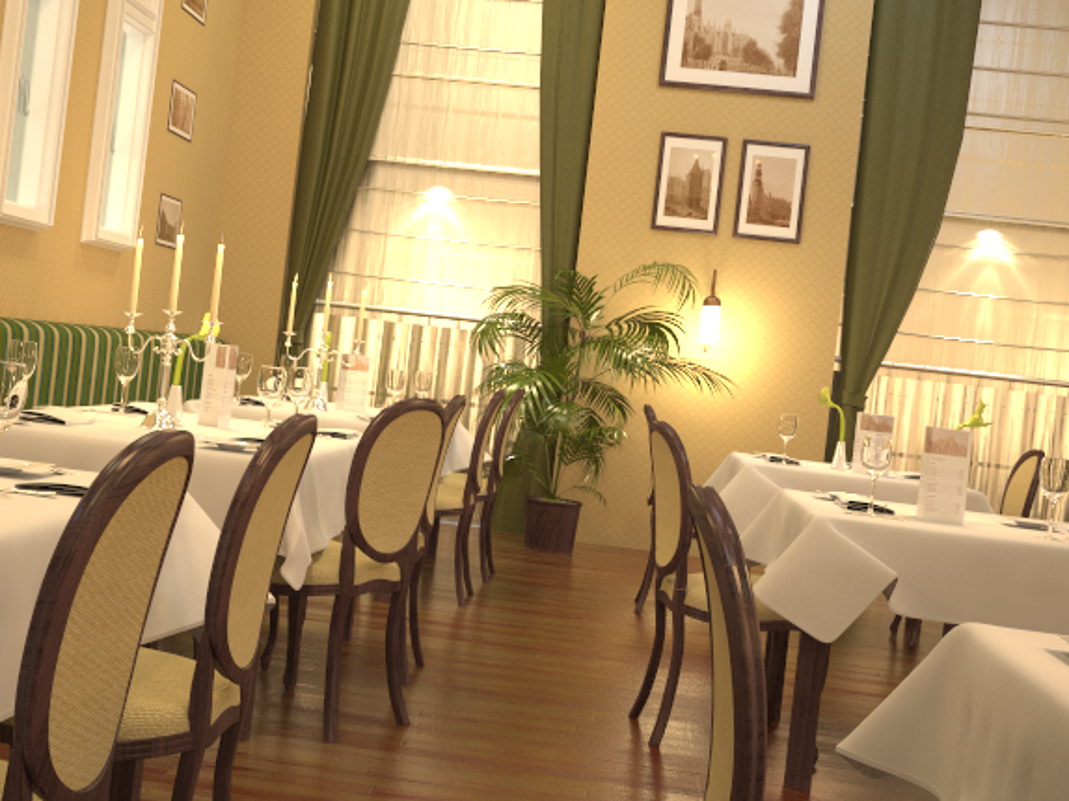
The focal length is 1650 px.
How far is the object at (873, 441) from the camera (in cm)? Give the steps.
Edge pixels: (877, 414), (871, 477)
Real span ≈ 29.0 cm
Span in pixels = √((877 - 871)² + (477 - 414)²) = 63 px
Distance from the camera = focal length · real span / span in pixels = 1650 · 29.0 / 63 = 759.5 cm
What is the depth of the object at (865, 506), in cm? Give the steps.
Edge pixels: (842, 503), (893, 510)
Real span ≈ 15.6 cm
Span in pixels = √((893 - 842)² + (510 - 503)²) = 51 px
Distance from the camera = focal length · real span / span in pixels = 1650 · 15.6 / 51 = 504.7 cm
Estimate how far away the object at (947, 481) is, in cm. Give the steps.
Edge pixels: (949, 428), (939, 522)
Real span ≈ 27.8 cm
Span in pixels = √((949 - 939)² + (522 - 428)²) = 95 px
Distance from the camera = focal length · real span / span in pixels = 1650 · 27.8 / 95 = 482.8 cm
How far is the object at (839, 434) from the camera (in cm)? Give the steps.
Edge pixels: (828, 386), (839, 462)
Real span ≈ 35.8 cm
Span in pixels = √((839 - 828)² + (462 - 386)²) = 77 px
Distance from the camera = focal length · real span / span in pixels = 1650 · 35.8 / 77 = 767.1 cm
